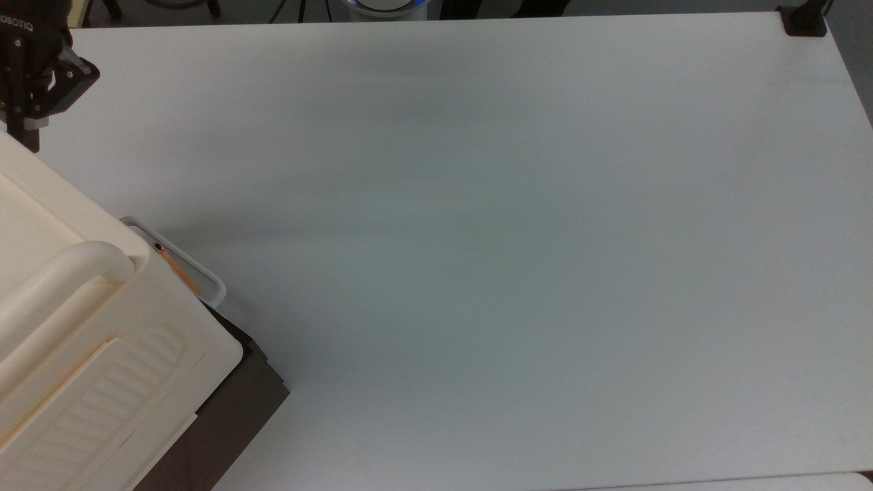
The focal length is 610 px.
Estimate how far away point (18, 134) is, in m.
0.524
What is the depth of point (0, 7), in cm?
45.5
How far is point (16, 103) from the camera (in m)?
0.510
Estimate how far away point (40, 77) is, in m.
0.520
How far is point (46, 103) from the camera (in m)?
0.506
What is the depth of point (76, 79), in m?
0.492
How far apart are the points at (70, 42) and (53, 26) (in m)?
0.019
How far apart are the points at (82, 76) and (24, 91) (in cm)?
5.2
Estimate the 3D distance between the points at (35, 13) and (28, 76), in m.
0.059
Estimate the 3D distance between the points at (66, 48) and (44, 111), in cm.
5.7
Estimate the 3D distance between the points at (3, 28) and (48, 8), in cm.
4.7
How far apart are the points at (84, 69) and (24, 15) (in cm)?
5.3
